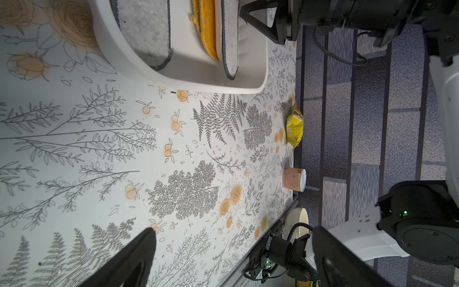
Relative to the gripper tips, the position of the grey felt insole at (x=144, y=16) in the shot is higher.
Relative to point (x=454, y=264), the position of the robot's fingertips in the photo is higher.
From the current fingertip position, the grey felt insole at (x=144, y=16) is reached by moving 9.7 cm left, 12.4 cm up and 15.5 cm forward.
